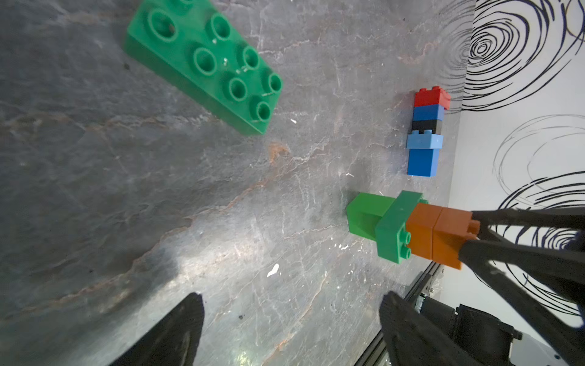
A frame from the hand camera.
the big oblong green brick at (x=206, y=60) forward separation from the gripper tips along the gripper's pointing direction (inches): 1.4
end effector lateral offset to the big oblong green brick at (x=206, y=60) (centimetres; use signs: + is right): -3.5
